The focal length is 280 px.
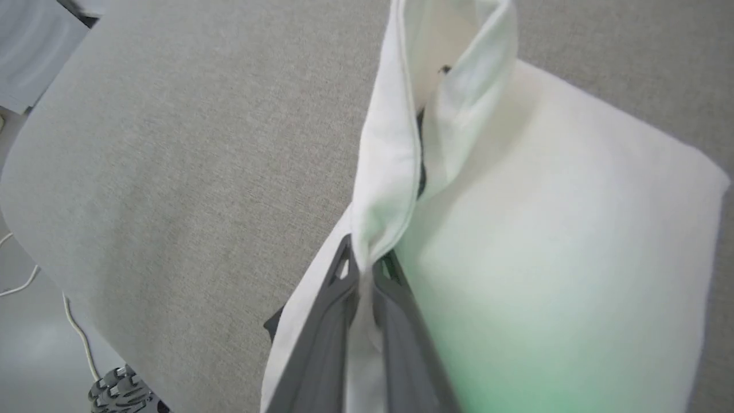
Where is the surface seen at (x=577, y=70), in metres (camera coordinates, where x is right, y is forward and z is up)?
(0.131, 0.168, 0.083)

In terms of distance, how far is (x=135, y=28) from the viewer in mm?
316

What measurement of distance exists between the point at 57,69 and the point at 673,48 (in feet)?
2.084

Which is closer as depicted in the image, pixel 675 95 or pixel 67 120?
pixel 675 95

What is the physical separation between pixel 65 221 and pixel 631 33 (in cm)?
46.8

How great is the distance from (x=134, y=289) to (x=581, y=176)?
0.296 metres

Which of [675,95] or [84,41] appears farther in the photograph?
[84,41]

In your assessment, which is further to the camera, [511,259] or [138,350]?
[138,350]

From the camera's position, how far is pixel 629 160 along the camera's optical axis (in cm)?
14.1

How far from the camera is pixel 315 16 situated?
0.778 ft

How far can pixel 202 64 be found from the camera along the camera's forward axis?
25.0 cm

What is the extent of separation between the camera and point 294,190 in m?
0.182

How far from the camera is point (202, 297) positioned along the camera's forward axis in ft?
0.597

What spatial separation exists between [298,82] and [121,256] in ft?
0.627

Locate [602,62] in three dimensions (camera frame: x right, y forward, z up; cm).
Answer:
(14.6, 16.7, 8.8)

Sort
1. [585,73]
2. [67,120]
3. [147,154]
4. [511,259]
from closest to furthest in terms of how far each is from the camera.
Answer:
[511,259]
[585,73]
[147,154]
[67,120]

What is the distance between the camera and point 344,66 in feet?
0.679

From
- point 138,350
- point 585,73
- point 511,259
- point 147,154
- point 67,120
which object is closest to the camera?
point 511,259

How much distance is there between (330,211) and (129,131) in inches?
8.53

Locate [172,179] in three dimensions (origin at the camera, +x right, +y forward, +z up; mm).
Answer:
(-147, 215, 20)

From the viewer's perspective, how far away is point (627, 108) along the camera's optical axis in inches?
6.01

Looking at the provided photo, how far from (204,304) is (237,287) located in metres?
0.027

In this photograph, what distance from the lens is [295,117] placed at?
0.200 meters
